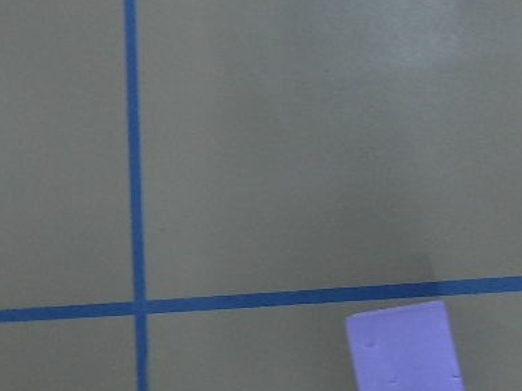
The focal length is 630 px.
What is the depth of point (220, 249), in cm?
48.1
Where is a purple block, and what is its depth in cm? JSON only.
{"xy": [405, 363], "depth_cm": 40.2}
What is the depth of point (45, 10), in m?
0.53
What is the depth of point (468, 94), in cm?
45.7
